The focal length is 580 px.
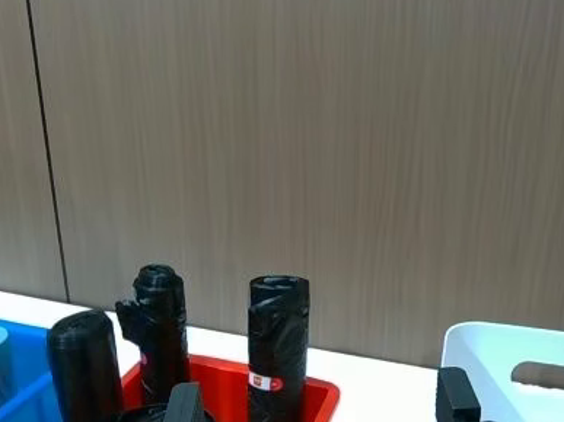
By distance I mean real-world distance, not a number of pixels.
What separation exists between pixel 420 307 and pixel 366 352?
8.5cm

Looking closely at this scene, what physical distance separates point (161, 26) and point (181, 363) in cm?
34.4

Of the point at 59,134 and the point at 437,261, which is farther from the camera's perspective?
the point at 59,134

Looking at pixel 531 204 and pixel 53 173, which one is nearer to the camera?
pixel 531 204

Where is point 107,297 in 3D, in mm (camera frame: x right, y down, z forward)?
(-219, 109, 730)

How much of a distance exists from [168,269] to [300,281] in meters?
0.108

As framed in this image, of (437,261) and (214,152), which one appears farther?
(214,152)

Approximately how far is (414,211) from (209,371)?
248 millimetres

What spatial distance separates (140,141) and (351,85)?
24.9cm

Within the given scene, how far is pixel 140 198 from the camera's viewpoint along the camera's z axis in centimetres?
66.9

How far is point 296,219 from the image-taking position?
61.0cm

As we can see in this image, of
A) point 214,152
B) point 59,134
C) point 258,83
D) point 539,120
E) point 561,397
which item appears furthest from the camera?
point 59,134

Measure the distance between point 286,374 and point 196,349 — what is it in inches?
9.80

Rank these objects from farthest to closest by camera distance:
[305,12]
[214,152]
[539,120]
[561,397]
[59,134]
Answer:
[59,134] → [214,152] → [305,12] → [539,120] → [561,397]

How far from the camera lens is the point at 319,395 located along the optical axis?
457 millimetres

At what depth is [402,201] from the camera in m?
0.565

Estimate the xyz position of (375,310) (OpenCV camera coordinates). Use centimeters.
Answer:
(10.1, 10.7, 61.2)

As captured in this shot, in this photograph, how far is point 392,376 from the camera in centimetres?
59.8

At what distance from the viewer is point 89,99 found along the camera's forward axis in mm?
653

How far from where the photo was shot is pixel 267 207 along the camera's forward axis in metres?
0.618

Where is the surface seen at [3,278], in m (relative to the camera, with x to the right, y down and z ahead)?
(-0.370, 0.091, 0.778)

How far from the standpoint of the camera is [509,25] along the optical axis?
48.5 cm

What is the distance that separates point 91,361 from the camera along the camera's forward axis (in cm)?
36.3
